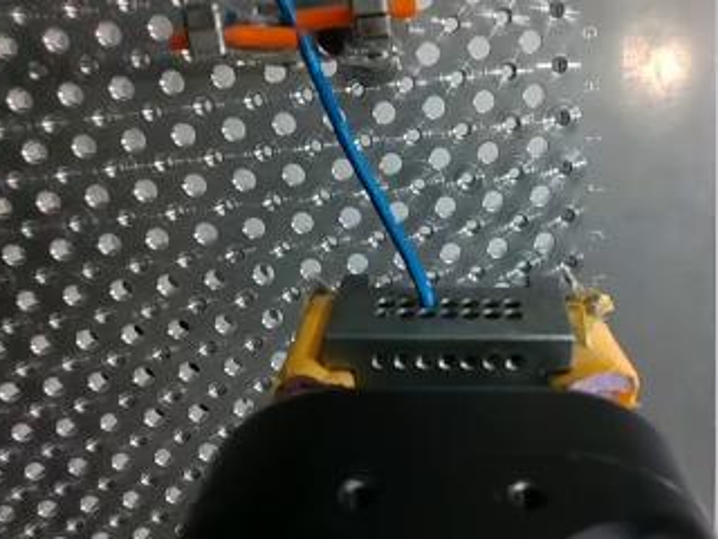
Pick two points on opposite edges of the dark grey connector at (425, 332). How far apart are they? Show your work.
Actual span ≈ 4.4 cm
Endpoints: (324, 330), (573, 336)
Span in pixels = √((573 - 324)² + (336 - 330)²) = 249 px
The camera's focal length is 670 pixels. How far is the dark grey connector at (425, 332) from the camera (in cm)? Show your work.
Distance from the camera = focal length × actual span / span in pixels = 670 × 4.4 / 249 = 11.8 cm
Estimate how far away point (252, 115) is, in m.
0.269
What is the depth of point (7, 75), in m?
0.262
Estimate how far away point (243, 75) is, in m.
0.265
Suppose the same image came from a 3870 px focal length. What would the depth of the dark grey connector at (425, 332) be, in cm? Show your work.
Distance from the camera = focal length × actual span / span in pixels = 3870 × 4.4 / 249 = 68.4 cm
